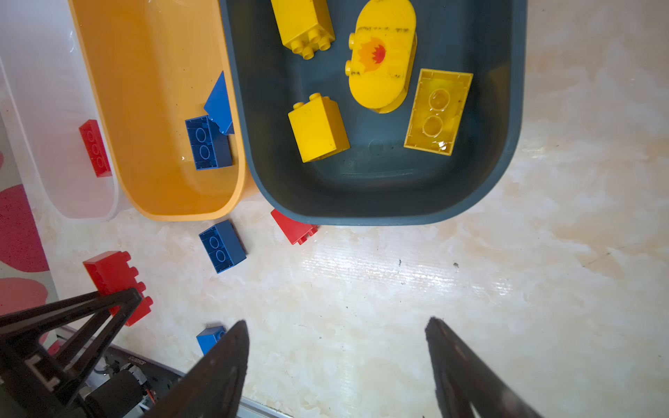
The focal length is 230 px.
Move the end effector until it points at the yellow tub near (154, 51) — how far in each direction, sideways and vertical in cm? Return JSON. Use signs: + is right and up.
Answer:
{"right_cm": -19.8, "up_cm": 10.9}
Move the end effector until it points at the blue brick near (210, 145) — how far in each direction, sideways and vertical in cm? Return JSON. Use signs: + is right and up.
Answer:
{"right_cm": -12.8, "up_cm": 2.6}
how far r the fingers from the red lego near (112, 275)
Give it in cm. Return JSON.
Answer:
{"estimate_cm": 23.6}
Robot, how far forward along the gripper's axis is the yellow tub from your fingertips in cm? Return JSON.
Answer:
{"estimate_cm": 23.9}
How much more must the gripper move forward for its fingers to be level with the blue brick near (210, 145) in cm? Return JSON.
Answer:
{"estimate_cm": 17.9}
